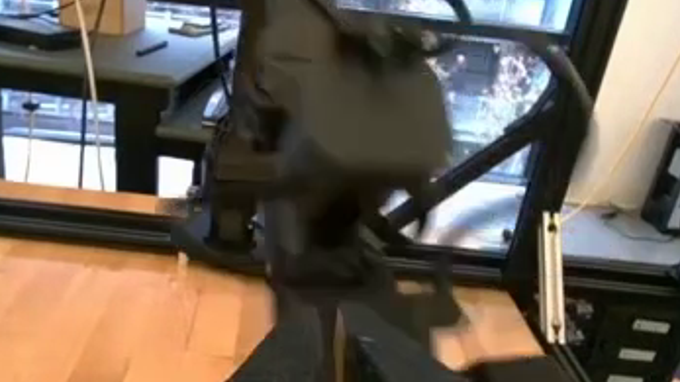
Question: How far from the camera would you say the point at x=659, y=81 is?
Answer: 334 cm from the camera.

Question: Where along the depth axis is the point at x=369, y=204, counting from the camera?
Answer: 26 cm.

Question: Check if the point at x=71, y=351 is closer to camera than the point at x=655, y=196.
Answer: Yes.

Question: Determine whether the point at x=12, y=245 is positioned at a distance of less than 170 cm from the camera.
Answer: Yes.

Question: How far is the point at x=677, y=314 from me, looking through this camera?
Answer: I'd estimate 83 cm.

